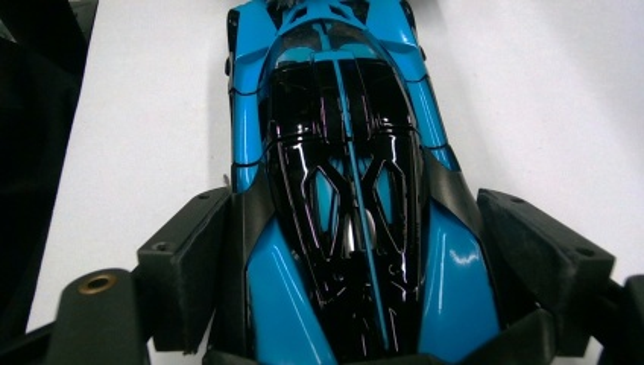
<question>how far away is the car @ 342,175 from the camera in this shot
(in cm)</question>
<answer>7.5 cm.</answer>
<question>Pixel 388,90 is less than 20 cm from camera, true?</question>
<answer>Yes.</answer>
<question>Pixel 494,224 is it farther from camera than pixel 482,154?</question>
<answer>No.</answer>
